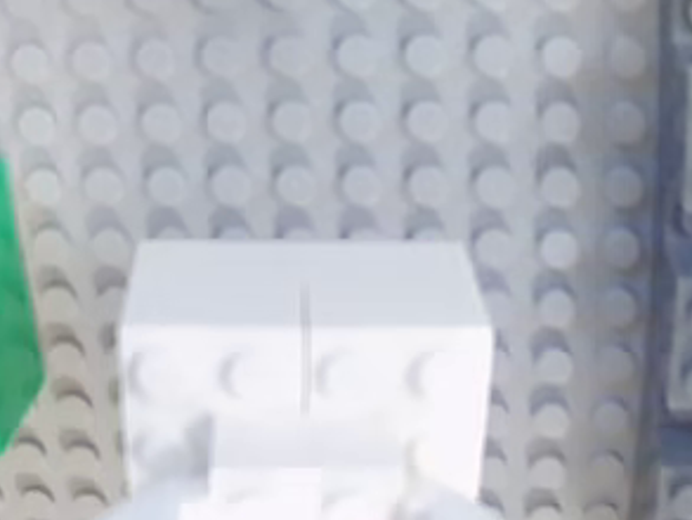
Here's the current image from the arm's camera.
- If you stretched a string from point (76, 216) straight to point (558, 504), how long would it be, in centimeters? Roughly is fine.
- 8 centimeters
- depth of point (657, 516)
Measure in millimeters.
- 151 millimeters
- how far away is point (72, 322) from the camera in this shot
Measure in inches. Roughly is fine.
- 7 inches
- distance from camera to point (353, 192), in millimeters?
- 159 millimeters
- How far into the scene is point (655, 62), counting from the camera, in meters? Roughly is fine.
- 0.15 meters
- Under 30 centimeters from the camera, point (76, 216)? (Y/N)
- Y
